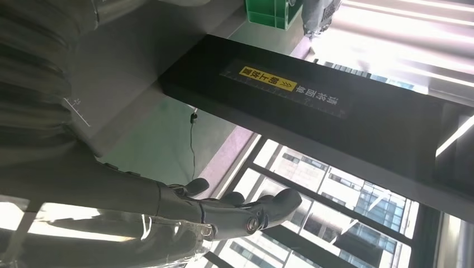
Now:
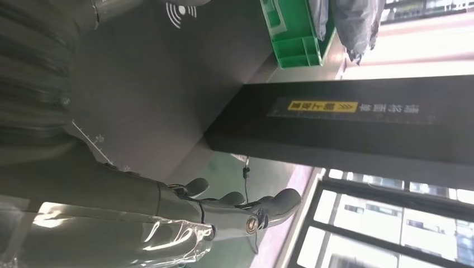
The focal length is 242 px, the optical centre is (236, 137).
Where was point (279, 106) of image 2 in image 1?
[232, 68]
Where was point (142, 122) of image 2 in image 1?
[96, 59]
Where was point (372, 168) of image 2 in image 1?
[289, 141]
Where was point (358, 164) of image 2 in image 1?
[280, 136]
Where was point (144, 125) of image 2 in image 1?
[98, 62]
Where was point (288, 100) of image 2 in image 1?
[242, 64]
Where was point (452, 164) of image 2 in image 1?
[339, 151]
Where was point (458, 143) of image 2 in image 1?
[349, 136]
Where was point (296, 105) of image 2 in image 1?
[247, 71]
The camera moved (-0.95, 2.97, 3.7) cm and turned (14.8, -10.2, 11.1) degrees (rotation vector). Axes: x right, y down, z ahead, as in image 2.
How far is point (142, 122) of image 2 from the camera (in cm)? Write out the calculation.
Same point in image 1: (96, 59)
Lens distortion: small
Corrected for the turn = (96, 59) rotated by (-14.8, 10.2, -11.1) degrees = (147, 148)
Shift in y = 148 - 122 = 26 px
Pixels from centre = 148 - 137 = 11 px
Depth = (focal length * move down - pixels from centre * move ahead) / shift = (242 * 2.97 - 11 * 3.7) / 26 = (718.74 - 40.7) / 26 = 678.04 / 26 = 26.1 cm
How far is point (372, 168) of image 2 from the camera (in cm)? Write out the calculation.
Same point in image 1: (289, 141)
Lens distortion: small
Corrected for the turn = (289, 141) rotated by (-14.8, 10.2, -11.1) degrees = (345, 191)
Shift in x = 345 - 372 = -27 px
Pixels from centre = 345 - 236 = 109 px
Depth = (focal length * move right - pixels from centre * move ahead) / shift = (242 * (-0.95) - 109 * 3.7) / (-27) = (-229.9 - 403.3) / (-27) = -633.2 / (-27) = 23.5 cm
